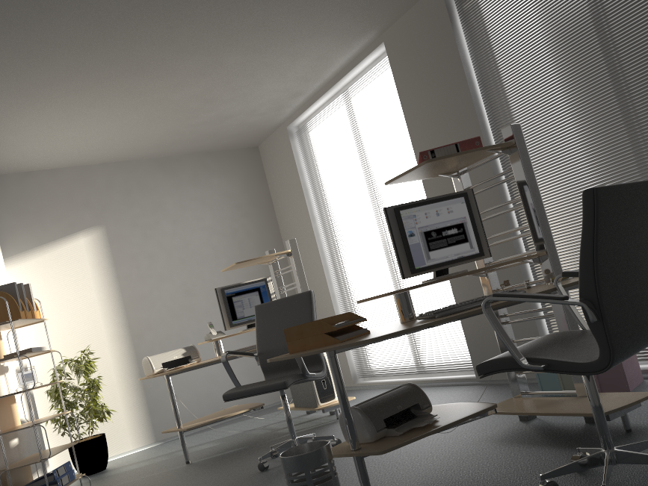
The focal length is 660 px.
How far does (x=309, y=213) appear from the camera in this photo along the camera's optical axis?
7.20m

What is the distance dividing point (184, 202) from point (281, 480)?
4.25m

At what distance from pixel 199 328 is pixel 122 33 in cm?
360

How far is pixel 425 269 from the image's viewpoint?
333cm

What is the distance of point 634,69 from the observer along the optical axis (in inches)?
147

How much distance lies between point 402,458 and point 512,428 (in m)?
0.62

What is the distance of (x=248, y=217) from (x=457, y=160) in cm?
459

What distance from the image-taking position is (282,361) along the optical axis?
15.0ft

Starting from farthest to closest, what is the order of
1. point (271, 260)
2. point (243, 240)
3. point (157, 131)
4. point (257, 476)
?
point (243, 240) > point (157, 131) > point (271, 260) > point (257, 476)

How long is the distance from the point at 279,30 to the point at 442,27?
1.21 m

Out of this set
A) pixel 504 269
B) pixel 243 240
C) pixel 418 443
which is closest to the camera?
pixel 418 443

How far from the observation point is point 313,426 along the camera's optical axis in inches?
210

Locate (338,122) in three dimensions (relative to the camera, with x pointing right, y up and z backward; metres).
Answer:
(0.14, 1.17, -6.49)

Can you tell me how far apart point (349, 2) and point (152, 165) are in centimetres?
338

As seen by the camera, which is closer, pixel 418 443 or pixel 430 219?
pixel 430 219

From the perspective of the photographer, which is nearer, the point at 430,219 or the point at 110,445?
the point at 430,219

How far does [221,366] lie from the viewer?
722cm

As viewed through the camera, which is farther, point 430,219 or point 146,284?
point 146,284

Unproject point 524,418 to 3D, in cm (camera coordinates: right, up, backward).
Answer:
(112, -98, -367)

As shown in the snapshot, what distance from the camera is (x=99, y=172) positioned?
7070 mm

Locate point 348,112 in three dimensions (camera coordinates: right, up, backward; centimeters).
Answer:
(23, 124, -630)

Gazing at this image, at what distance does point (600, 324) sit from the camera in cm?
212

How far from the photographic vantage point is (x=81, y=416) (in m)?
6.48
